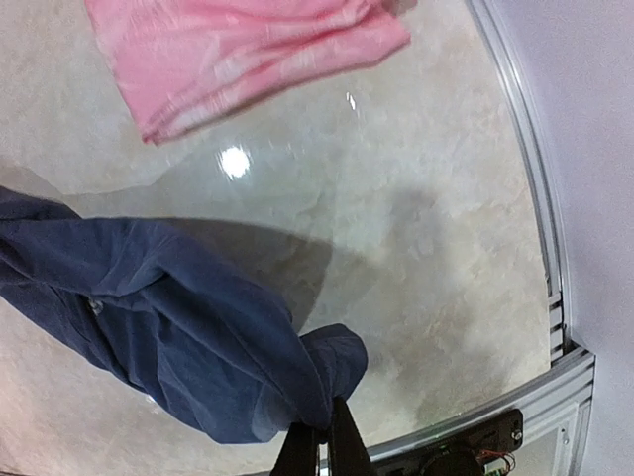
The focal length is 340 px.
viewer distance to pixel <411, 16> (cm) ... 24.6
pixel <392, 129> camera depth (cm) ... 26.1
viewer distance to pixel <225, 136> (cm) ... 26.0
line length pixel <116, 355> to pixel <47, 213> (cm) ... 15.5
